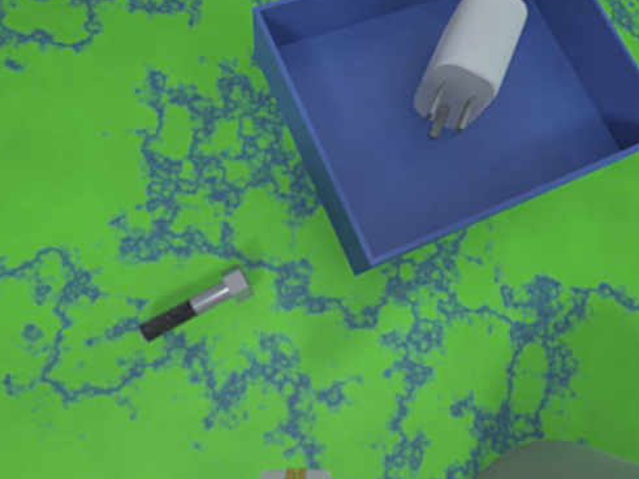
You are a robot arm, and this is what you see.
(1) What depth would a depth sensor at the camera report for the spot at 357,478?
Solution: 15.5 centimetres from the camera.
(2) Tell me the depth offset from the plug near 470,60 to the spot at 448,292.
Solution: Around 2.3 centimetres, I think.
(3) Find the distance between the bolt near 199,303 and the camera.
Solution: Depth: 15.2 centimetres.
